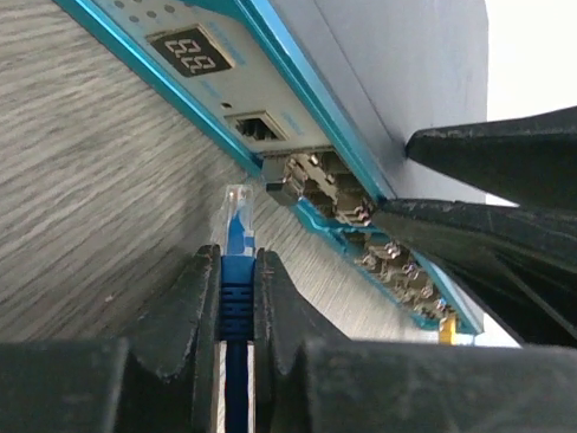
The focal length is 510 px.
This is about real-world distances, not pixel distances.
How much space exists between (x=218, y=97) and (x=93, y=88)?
1.37 inches

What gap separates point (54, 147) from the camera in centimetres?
10.4

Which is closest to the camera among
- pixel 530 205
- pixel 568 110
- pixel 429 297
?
pixel 568 110

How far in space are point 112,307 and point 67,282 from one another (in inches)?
0.59

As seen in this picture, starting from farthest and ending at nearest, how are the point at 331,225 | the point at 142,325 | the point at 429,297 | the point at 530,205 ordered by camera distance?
1. the point at 429,297
2. the point at 331,225
3. the point at 530,205
4. the point at 142,325

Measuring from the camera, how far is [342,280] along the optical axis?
256 mm

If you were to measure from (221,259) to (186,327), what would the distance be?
4.5 cm

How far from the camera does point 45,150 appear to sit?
3.98 inches

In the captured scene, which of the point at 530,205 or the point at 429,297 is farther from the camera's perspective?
the point at 429,297

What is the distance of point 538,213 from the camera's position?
146mm

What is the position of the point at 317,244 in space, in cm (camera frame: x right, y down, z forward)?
(1.2, 1.2, 22.8)

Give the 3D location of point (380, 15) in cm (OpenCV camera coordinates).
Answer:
(3.0, -6.6, 16.8)

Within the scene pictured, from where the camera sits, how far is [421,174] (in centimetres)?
21.0

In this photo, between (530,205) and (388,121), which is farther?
(530,205)

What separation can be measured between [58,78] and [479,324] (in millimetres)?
328

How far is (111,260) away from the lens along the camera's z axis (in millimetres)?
117

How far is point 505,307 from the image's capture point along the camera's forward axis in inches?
6.99

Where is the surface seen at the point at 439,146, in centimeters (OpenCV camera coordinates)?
(5.2, -2.5, 18.3)

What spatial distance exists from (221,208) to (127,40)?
62 millimetres

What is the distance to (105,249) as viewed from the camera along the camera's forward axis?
0.116 metres

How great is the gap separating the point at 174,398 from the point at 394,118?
150 mm

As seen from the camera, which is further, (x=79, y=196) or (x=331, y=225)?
(x=331, y=225)

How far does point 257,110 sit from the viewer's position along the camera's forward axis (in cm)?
14.0
